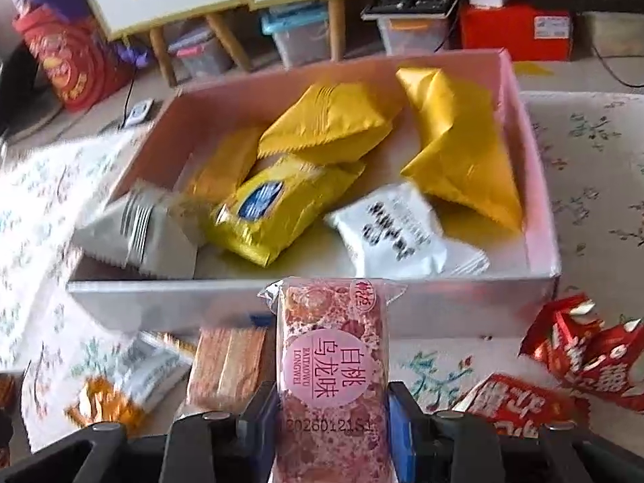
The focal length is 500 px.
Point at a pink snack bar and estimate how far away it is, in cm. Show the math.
Position in the image: (334, 359)
Opposite edges: (280, 391), (385, 391)
Size in the image = 385 - 280 = 105 px
Physical size ≈ 2.8 cm
Distance from the camera = focal length * physical size / size in the image = 500 * 2.8 / 105 = 13.3 cm
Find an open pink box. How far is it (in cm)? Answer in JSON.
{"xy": [535, 171], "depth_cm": 23.2}
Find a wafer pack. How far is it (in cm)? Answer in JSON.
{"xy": [229, 366], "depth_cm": 22.6}
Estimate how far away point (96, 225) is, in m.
0.263
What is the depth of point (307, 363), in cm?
13.1
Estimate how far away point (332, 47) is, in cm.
103.6
